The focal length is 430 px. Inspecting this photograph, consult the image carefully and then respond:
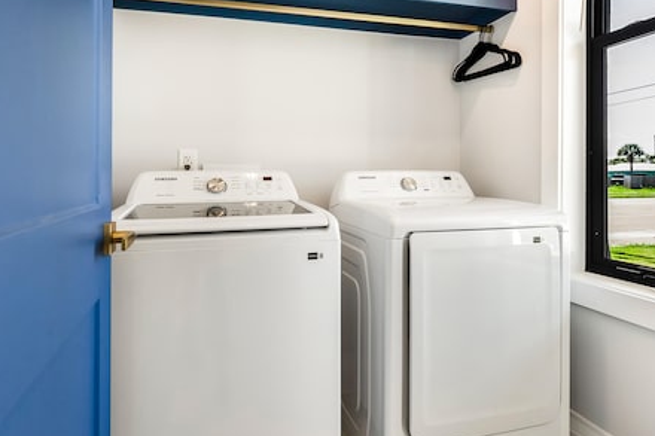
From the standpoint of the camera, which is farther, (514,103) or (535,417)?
(514,103)

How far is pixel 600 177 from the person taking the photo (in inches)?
69.5

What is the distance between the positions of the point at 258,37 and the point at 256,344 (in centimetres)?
155

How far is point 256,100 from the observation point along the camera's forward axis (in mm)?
2157

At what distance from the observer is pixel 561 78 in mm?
1769

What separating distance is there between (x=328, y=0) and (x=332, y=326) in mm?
1419

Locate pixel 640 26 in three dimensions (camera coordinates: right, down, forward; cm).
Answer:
(113, -69, 159)

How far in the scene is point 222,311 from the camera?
1244 mm

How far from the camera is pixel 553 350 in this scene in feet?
5.18

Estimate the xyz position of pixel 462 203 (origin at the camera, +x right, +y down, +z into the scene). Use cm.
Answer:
(59, -6, 193)

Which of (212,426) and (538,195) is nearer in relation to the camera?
(212,426)

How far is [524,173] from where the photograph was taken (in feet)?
6.49

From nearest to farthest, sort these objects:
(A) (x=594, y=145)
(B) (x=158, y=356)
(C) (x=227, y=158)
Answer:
(B) (x=158, y=356), (A) (x=594, y=145), (C) (x=227, y=158)

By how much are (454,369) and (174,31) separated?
190 centimetres

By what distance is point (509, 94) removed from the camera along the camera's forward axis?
6.77ft

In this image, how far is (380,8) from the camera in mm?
2015

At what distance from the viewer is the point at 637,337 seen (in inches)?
60.3

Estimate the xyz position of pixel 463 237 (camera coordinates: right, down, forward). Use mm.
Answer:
(453, 65, 1456)

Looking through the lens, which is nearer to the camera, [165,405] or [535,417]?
[165,405]

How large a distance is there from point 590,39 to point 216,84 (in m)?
1.64

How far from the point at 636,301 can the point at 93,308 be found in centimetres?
166

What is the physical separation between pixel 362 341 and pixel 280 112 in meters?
1.21

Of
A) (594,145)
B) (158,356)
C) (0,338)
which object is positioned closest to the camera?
(0,338)
